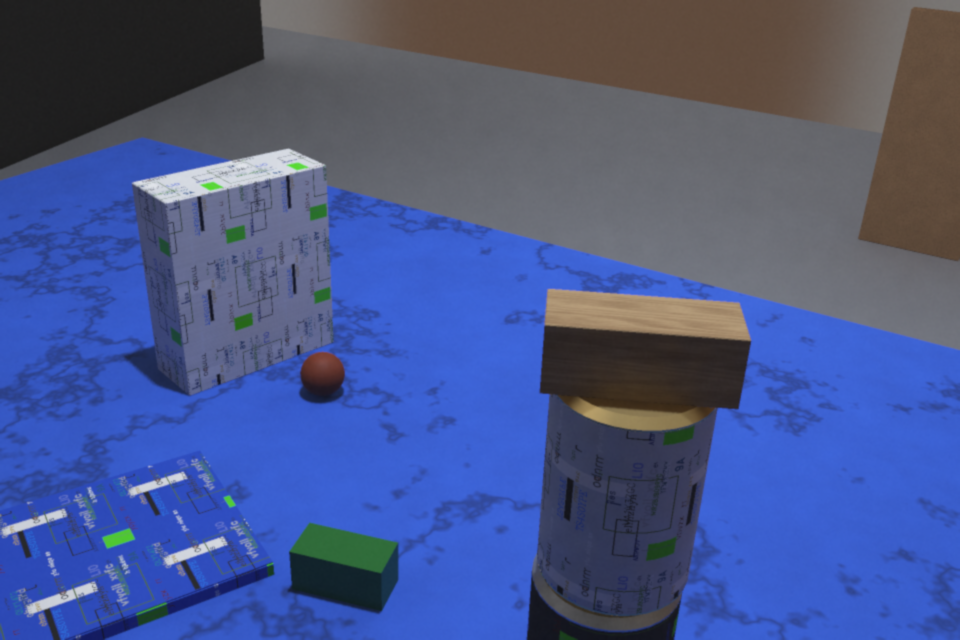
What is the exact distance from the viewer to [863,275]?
10.455 ft

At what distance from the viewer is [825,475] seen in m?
0.794

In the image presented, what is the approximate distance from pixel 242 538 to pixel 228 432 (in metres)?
0.153

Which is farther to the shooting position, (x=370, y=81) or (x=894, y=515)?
(x=370, y=81)

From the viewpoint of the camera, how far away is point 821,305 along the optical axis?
297.7 centimetres

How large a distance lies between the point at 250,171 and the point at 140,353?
0.719 ft

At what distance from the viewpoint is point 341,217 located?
1.257m

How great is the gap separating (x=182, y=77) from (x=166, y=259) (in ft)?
14.424

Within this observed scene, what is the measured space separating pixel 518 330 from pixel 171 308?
13.67 inches

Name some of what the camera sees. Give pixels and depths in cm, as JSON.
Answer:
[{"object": "can", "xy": [621, 500], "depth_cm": 41.2}]

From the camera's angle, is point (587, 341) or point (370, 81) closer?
point (587, 341)

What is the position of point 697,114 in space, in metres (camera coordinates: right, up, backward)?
(1.093, 1.033, -4.861)

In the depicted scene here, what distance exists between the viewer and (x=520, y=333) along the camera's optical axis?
0.993 meters

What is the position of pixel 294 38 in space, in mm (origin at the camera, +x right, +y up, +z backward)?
(-1176, 1785, -6131)

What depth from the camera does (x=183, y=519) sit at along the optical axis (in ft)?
2.303

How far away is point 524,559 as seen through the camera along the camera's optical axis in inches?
27.25

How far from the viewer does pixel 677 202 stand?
147.08 inches

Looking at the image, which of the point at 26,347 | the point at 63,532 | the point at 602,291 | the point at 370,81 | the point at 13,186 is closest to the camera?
the point at 63,532
